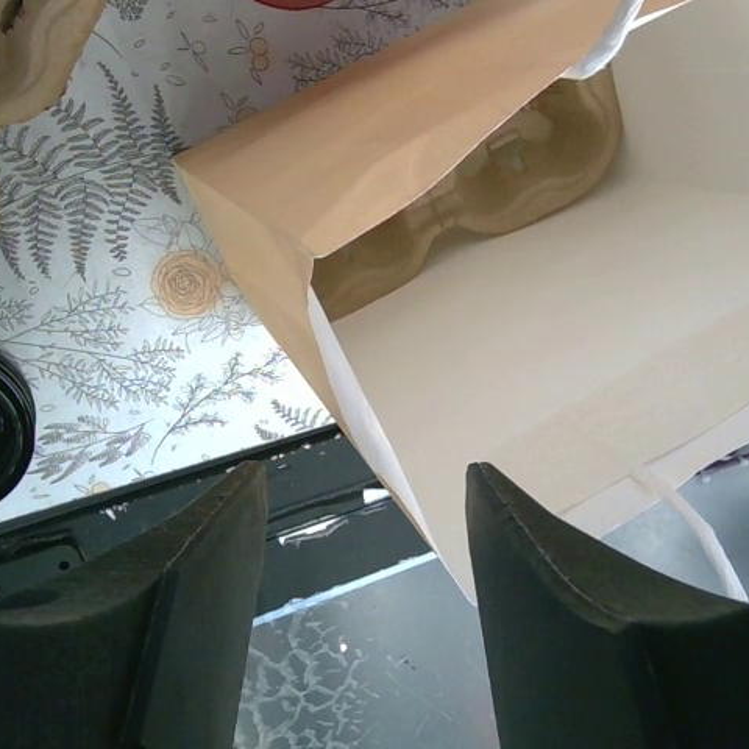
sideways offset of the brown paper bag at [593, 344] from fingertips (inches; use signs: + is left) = -3.3
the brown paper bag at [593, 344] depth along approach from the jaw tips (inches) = 3.8
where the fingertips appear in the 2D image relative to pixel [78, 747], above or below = above
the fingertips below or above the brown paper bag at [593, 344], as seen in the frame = below
